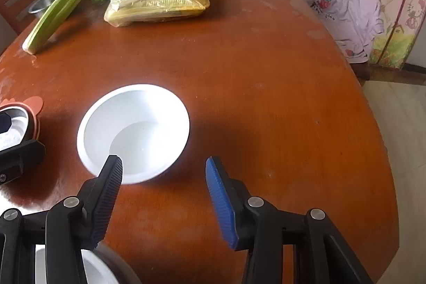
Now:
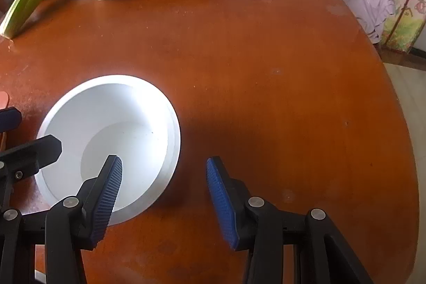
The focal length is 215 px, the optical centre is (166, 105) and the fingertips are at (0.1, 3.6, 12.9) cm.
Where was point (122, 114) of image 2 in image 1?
[145, 114]
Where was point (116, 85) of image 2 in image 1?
[141, 91]
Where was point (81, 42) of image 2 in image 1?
[102, 61]
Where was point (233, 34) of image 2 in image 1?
[227, 57]
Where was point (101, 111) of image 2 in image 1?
[128, 111]
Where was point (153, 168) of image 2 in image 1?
[166, 154]
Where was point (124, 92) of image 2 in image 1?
[148, 98]
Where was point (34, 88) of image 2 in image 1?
[63, 96]
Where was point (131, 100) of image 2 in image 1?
[152, 104]
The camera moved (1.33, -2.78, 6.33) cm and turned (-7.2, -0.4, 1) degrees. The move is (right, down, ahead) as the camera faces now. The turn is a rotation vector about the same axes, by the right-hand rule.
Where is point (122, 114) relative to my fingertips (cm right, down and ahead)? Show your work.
In image 1: (145, 114)
Lens distortion: small
Corrected for the turn = (145, 114) rotated by (7.2, 0.4, -1) degrees = (146, 87)
Parallax in y = 87 - 114 = -27 px
Pixels from centre = 87 - 105 = -18 px
Depth = (focal length * move down - pixels from centre * move ahead) / parallax = (215 * (-2.78) - (-18) * 6.33) / (-27) = (-597.7 - (-113.94)) / (-27) = -483.76 / (-27) = 17.9 cm
Right of the camera = (x - centre x) * depth / focal length = (122 - 166) * 17.9 / 215 = -3.7 cm
Down from the camera = (y - centre y) * depth / focal length = (114 - 105) * 17.9 / 215 = 0.7 cm
Offset = (right, down, depth) - fingertips = (-3.7, 0.7, 17.9) - (0.1, 3.6, 12.9) = (-3.8, -2.9, 5.0) cm
Between the fingers? no
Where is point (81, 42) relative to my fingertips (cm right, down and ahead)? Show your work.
In image 1: (102, 61)
Lens distortion: too large to triangulate
Depth by eye: about 28.1 cm
Right of the camera: about -12.2 cm
Down from the camera: about -8.9 cm
Offset = (right, down, depth) - fingertips = (-12.2, -8.9, 28.1) - (0.1, 3.6, 12.9) = (-12.3, -12.5, 15.2) cm
Between the fingers? no
